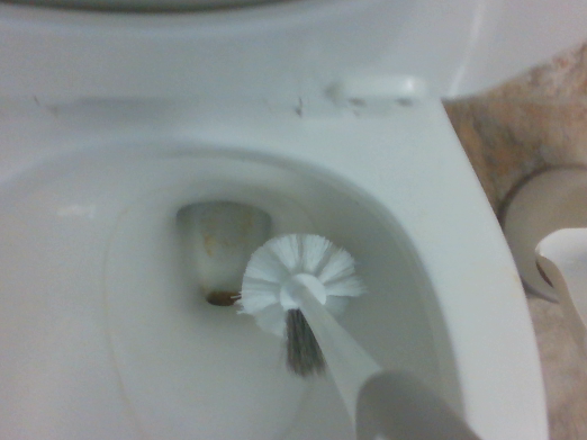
Is the drain at (219, 239) farther from the camera than the point at (101, 419), or is it the other way around? the drain at (219, 239)
I need the actual distance from the point at (549, 257) to the drain at (219, 239), not the on-screen one. 29.8 centimeters
please estimate depth for the point at (97, 143) 32.1 centimeters
Compute the depth of the point at (274, 115) in camera coordinates. 31.9 centimeters
how far is it the point at (101, 419) to the point at (123, 231) 13.6 centimeters
